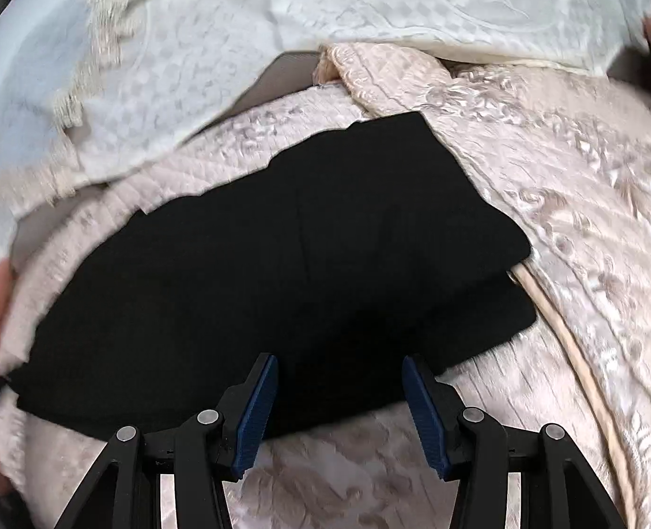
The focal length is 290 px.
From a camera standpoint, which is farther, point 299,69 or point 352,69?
point 299,69

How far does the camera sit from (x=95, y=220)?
39.0 centimetres

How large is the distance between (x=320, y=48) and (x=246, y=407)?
43.7cm

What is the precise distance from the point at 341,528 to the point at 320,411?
54 millimetres

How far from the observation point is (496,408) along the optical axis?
92 mm

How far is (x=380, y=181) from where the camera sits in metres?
0.160

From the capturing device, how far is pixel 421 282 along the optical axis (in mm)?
118

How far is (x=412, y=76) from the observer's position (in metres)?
0.302

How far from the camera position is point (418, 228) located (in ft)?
0.438

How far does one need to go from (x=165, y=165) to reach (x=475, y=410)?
47.2cm

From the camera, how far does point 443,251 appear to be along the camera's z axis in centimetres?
12.3

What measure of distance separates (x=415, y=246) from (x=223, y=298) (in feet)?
0.330

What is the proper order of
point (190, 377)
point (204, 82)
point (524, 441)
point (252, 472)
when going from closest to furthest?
point (524, 441)
point (252, 472)
point (190, 377)
point (204, 82)

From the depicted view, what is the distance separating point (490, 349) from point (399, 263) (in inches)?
2.19

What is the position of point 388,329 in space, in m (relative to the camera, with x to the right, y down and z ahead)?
(0.025, 0.026, 0.114)

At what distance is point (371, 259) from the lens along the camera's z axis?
0.132m

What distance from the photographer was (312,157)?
19.3cm

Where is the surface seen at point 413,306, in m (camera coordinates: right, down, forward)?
(0.036, 0.017, 0.115)

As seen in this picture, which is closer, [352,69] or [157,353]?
[157,353]

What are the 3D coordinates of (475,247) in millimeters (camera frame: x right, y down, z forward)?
(67, -9, 119)

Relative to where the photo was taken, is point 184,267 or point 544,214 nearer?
point 544,214

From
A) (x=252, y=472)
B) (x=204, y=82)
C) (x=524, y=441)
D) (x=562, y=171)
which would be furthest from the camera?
(x=204, y=82)
